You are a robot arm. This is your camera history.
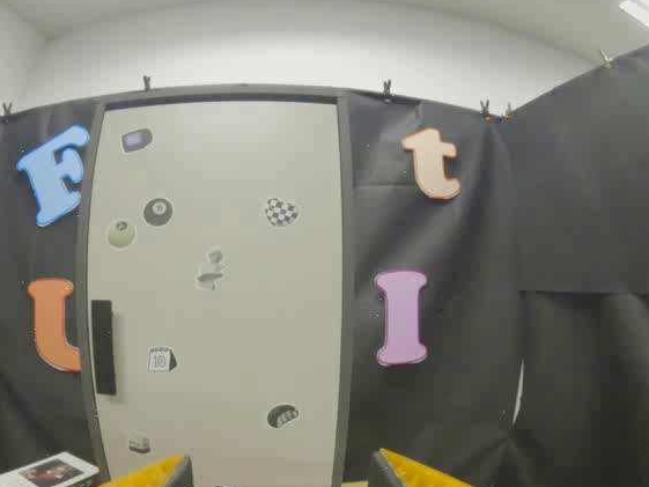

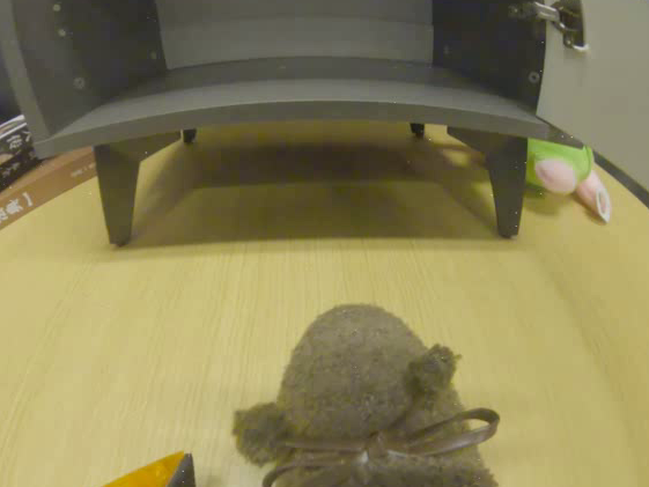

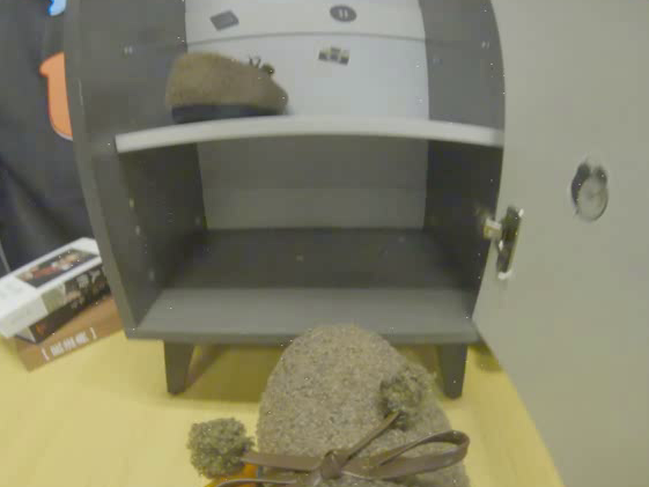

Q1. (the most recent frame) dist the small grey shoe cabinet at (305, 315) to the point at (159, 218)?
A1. 0.208 m

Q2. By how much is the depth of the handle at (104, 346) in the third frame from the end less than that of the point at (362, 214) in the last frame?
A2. 0.152 m

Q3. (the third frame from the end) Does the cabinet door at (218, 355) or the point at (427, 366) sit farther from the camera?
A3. the point at (427, 366)

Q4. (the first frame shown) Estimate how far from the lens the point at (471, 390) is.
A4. 1.060 m

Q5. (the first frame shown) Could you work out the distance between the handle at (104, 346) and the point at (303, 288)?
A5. 0.296 m

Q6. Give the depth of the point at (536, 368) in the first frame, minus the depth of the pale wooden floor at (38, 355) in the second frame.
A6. 0.734 m

